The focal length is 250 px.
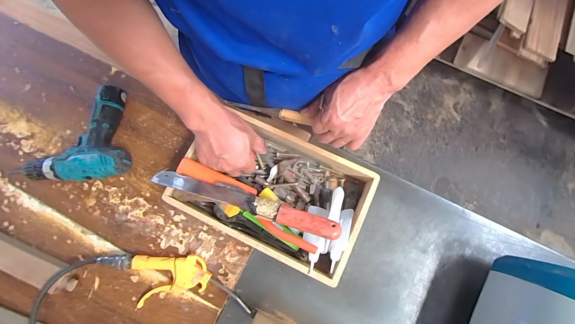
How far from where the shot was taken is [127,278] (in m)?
0.466

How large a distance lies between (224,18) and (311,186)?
0.304m

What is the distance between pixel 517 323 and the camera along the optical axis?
0.354m

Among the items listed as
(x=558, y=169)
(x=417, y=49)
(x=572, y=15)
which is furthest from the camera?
(x=558, y=169)

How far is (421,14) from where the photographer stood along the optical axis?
30.1 centimetres

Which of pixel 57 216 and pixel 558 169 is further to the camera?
pixel 558 169

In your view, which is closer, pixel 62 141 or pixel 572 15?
pixel 62 141

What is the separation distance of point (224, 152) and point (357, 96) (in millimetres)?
212

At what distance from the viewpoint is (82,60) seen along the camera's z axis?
595 mm

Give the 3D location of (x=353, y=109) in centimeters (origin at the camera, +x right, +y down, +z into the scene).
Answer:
(9.1, -7.2, 35.2)

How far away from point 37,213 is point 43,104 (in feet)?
0.800

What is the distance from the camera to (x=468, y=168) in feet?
4.333

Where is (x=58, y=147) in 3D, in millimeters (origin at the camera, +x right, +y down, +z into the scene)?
(-487, -31, 539)

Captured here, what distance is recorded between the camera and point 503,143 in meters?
1.334

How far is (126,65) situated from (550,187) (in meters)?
1.801

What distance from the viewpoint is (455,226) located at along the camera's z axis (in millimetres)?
476

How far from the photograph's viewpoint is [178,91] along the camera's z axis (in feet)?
1.111

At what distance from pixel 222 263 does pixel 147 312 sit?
0.498 ft

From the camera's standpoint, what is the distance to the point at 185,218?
488 mm

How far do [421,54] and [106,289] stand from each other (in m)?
0.637

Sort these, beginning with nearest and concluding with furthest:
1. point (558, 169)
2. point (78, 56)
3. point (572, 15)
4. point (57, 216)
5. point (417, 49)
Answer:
point (417, 49)
point (57, 216)
point (78, 56)
point (572, 15)
point (558, 169)

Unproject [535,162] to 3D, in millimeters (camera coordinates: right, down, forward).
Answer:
(1274, 3, 1303)

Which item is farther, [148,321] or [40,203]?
[40,203]
